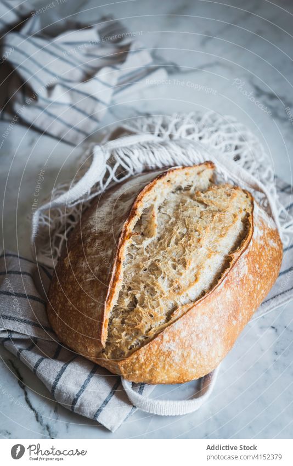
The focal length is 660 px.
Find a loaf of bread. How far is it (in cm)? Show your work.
Position in the image: (164, 275)
Endpoints: (69, 346), (257, 205)
Size in the image = sqrt((257 - 69)**2 + (346 - 205)**2) = 235 px
True size ~ 24.0 cm
Depth = focal length * true size / size in the image = 660 * 24.0 / 235 = 67.4 cm
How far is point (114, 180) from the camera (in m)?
0.775
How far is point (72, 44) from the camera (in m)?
0.894
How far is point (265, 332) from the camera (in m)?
0.740
